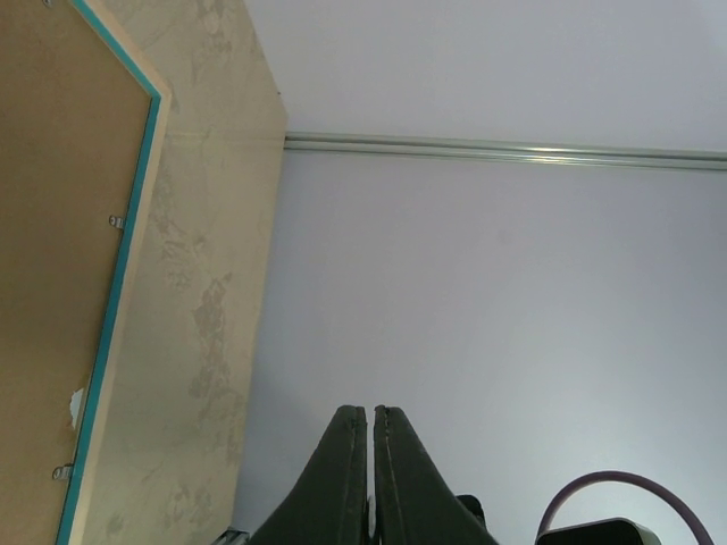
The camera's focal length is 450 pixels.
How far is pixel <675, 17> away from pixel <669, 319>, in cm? approx. 48.3 centimeters
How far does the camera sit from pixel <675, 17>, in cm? approx. 54.9 centimeters
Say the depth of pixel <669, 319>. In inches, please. approx. 30.5 inches
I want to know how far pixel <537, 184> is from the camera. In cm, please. approx. 85.0 centimeters
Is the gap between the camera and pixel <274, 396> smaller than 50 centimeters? no
